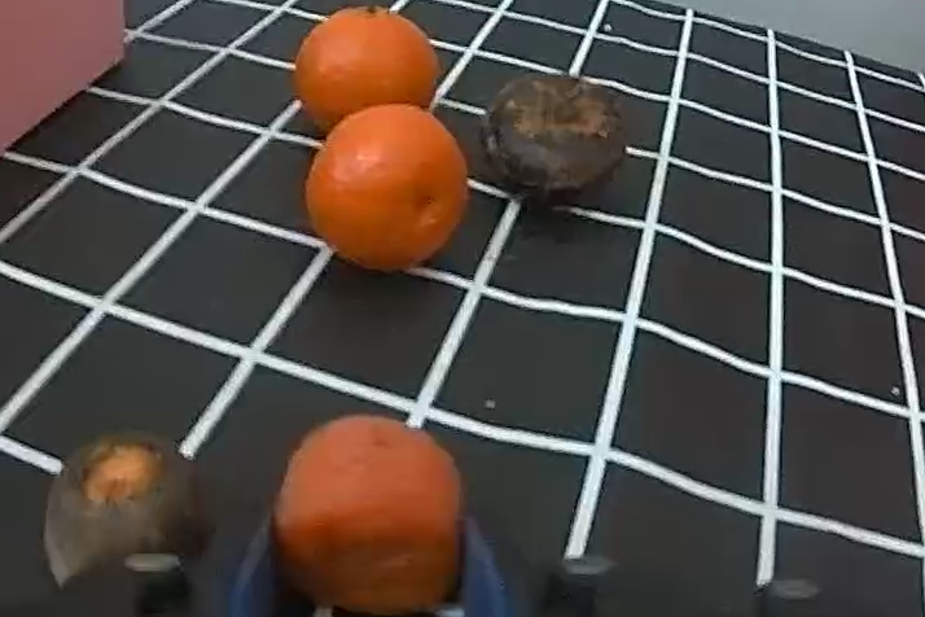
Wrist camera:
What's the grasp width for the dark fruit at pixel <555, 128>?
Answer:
I'd estimate 4.1 cm.
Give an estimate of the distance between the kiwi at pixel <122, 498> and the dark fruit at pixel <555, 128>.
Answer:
Straight line: 17.5 cm.
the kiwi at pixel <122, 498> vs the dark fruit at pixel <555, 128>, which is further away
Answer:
The dark fruit is farther.
